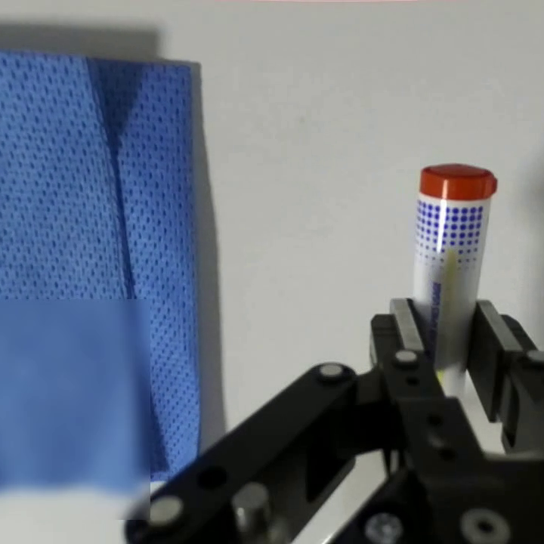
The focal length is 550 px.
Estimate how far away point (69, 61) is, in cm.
17.6
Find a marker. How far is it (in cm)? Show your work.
Location: (456, 190)
Edges: (414, 272), (477, 283)
Apparent span = sqrt((477 - 414)^2 + (283 - 272)^2) = 64 px
Physical span ≈ 1.8 cm
Depth = focal length * physical span / apparent span = 550 * 1.8 / 64 = 15.5 cm
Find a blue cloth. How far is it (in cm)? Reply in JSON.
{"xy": [30, 146], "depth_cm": 19.1}
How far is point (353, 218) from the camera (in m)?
0.226
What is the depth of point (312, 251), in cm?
23.0
